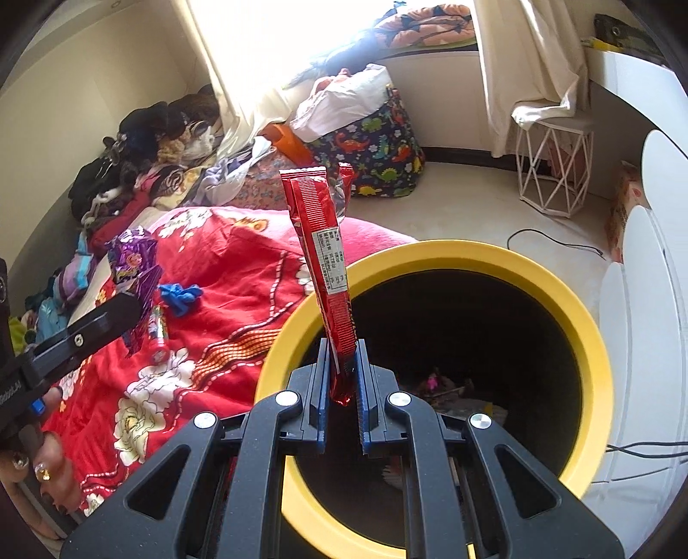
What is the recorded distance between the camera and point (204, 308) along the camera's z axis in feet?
1.025

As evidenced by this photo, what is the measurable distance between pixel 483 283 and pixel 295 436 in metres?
0.215

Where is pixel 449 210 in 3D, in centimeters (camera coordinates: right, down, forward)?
(47.0, -31.5, 106.2)

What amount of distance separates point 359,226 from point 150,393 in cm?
35.0

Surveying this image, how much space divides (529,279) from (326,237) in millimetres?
186

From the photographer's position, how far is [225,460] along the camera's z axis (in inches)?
2.41

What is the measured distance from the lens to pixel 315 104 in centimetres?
93.2

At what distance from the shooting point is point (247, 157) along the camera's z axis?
4.392 ft

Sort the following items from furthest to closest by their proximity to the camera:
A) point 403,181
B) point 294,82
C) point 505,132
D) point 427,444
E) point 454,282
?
point 294,82, point 403,181, point 505,132, point 454,282, point 427,444

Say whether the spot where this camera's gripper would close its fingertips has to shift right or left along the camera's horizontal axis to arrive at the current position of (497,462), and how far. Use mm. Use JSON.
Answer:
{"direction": "right", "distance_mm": 39}

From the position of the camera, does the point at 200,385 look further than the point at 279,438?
Yes

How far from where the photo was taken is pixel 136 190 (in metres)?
1.274

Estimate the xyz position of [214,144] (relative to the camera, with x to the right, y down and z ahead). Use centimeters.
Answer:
(-87.8, -94.4, 148.6)

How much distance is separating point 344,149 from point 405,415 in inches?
45.85

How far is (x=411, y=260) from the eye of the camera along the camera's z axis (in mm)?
237

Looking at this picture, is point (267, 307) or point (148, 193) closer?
point (267, 307)

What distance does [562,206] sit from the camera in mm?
803

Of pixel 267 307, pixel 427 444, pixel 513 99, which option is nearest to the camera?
pixel 427 444

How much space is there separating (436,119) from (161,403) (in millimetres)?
1495

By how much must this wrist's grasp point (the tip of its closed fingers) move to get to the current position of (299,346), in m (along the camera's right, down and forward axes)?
(-0.036, 0.018, 0.085)

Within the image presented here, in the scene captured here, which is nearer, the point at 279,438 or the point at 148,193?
the point at 279,438

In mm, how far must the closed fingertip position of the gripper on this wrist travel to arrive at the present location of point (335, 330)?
28

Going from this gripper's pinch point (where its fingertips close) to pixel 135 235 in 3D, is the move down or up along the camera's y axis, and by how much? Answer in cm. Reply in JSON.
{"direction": "up", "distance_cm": 6.4}

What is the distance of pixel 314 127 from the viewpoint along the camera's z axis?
3.227 feet

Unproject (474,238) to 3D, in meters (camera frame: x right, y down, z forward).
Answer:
(0.511, -0.167, 0.917)

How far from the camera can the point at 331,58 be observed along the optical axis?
41.70 inches

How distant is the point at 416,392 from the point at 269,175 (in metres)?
1.372
